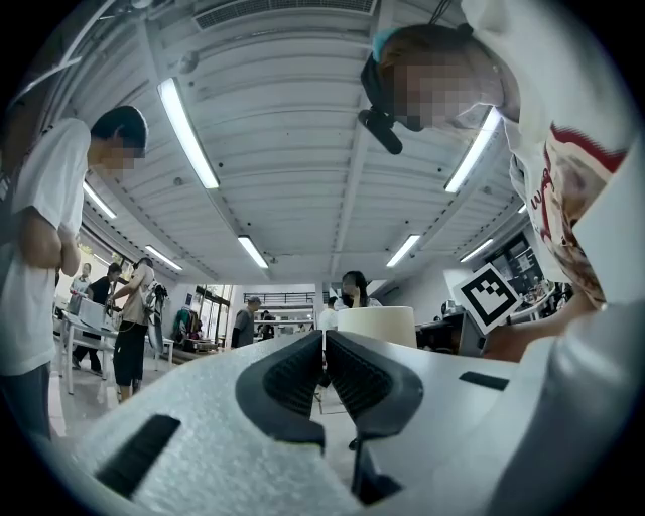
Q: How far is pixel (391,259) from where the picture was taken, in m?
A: 3.253 m
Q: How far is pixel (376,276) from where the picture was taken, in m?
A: 5.023 m
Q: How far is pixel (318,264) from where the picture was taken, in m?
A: 4.260 m
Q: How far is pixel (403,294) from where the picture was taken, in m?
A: 5.344 m
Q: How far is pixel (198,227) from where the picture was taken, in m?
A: 2.479 m
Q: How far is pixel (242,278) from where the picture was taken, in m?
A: 4.765 m
